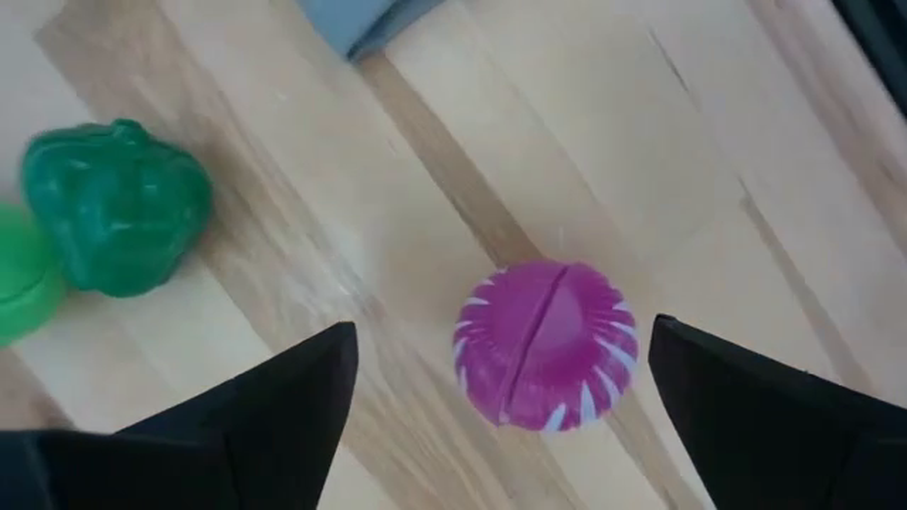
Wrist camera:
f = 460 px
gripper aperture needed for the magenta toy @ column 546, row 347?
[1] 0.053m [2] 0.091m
1

